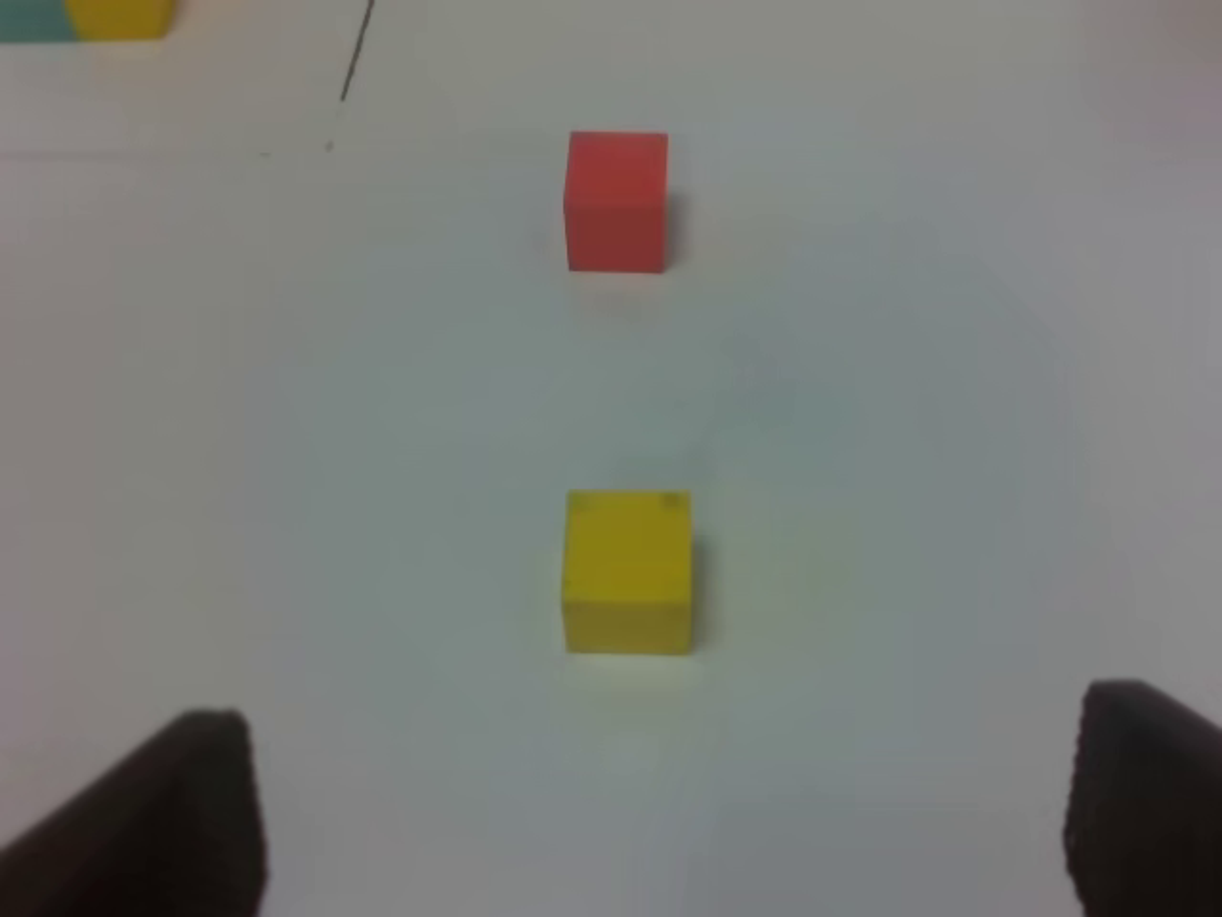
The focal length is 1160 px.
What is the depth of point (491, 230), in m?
0.497
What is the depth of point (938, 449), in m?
0.427
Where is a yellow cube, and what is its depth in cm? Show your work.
Pixel: (625, 591)
Endpoints: (627, 491), (627, 652)
Size in pixels = 652 − 491 = 161 px
Real size ≈ 5.2 cm
Distance = focal length × real size / size in pixels = 1160 × 5.2 / 161 = 37.5 cm
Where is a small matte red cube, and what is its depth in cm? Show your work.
Pixel: (617, 170)
Endpoints: (614, 270), (616, 132)
Size in pixels = √((616 − 614)² + (270 − 132)²) = 138 px
Real size ≈ 5.4 cm
Distance = focal length × real size / size in pixels = 1160 × 5.4 / 138 = 45.4 cm
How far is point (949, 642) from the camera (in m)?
0.381
